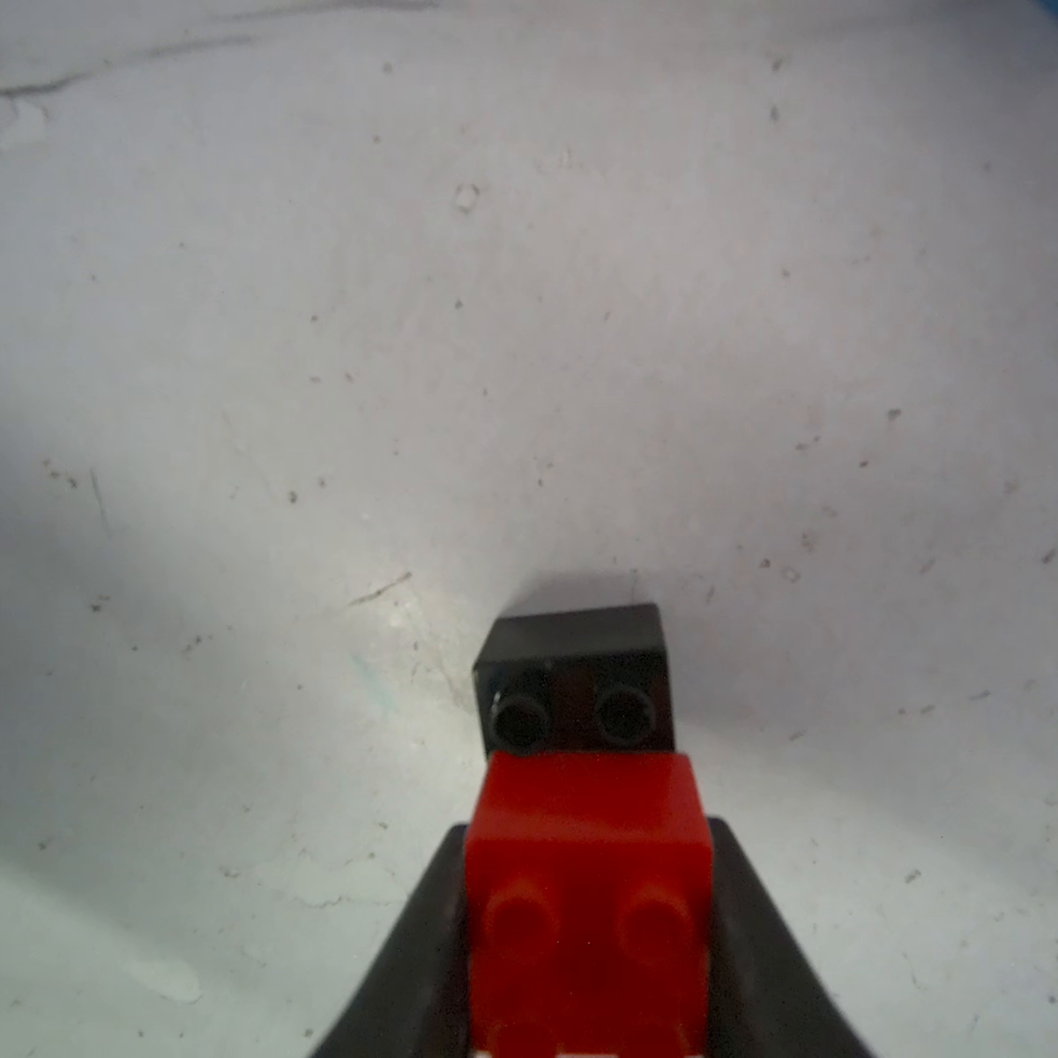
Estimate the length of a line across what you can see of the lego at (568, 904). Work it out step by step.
Actual size ~ 3.1 cm
Edge pixels: (468, 904), (710, 904)
Size in pixels = 710 - 468 = 242 px
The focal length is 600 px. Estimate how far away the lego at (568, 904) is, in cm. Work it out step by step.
Distance = focal length * actual size / size in pixels = 600 * 3.1 / 242 = 7.7 cm
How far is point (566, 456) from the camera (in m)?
0.10
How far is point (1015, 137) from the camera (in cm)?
9.1
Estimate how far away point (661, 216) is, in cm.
9.6
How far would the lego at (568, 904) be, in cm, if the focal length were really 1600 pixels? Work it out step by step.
Distance = focal length * actual size / size in pixels = 1600 * 3.1 / 242 = 20.5 cm
